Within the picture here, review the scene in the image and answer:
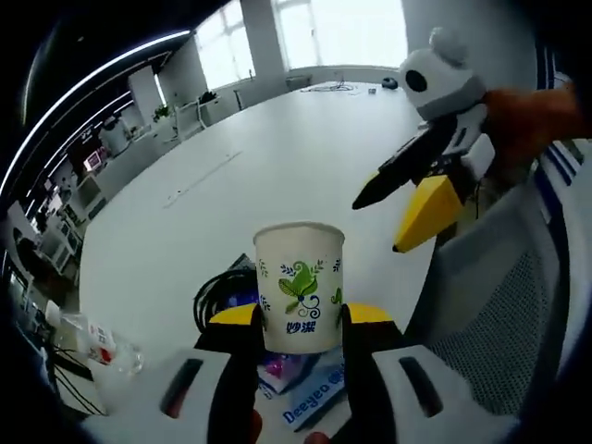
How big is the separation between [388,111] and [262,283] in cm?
87.0

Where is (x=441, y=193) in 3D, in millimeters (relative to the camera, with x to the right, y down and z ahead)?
(72, -14, 81)

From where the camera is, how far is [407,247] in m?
0.090

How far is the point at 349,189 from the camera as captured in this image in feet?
1.165

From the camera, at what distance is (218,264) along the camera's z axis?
283mm

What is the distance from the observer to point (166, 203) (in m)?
0.450

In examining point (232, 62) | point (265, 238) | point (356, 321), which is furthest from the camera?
point (232, 62)

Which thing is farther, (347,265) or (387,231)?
(387,231)

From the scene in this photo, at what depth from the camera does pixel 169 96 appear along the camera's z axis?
4.144 meters

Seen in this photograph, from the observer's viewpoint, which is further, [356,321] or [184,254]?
[184,254]

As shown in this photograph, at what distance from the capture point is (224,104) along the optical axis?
2880 mm

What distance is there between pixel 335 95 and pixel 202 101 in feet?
9.643

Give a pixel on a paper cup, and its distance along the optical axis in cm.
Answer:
[299, 287], 10.2 cm

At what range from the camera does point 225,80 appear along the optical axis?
3.039 metres

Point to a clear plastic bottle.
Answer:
(92, 344)

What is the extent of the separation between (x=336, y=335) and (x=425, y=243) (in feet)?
0.717

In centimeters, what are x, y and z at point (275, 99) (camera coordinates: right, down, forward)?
(-18.9, -85.7, 118.5)

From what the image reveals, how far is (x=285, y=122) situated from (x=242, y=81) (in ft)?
10.315

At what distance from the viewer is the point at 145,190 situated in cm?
56.5
